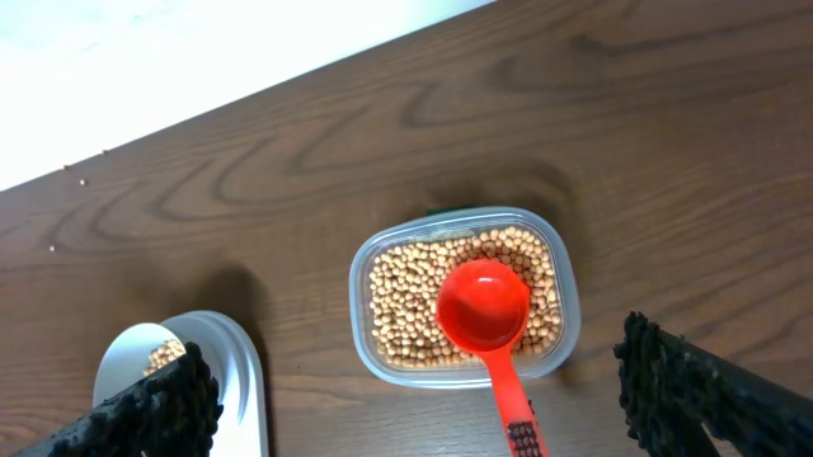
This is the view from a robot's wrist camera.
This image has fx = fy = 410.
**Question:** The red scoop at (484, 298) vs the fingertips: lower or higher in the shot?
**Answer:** In the shot, the red scoop at (484, 298) appears higher than the fingertips.

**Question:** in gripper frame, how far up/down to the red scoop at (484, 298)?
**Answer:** It's 10.2 centimeters down.

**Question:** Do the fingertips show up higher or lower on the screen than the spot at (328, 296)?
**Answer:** In the photo, the fingertips appear lower than the spot at (328, 296).

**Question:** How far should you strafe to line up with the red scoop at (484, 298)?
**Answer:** Estimate: 5.8 centimeters to the right.

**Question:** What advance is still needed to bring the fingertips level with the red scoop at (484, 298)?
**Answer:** Looks like 18.0 centimeters.

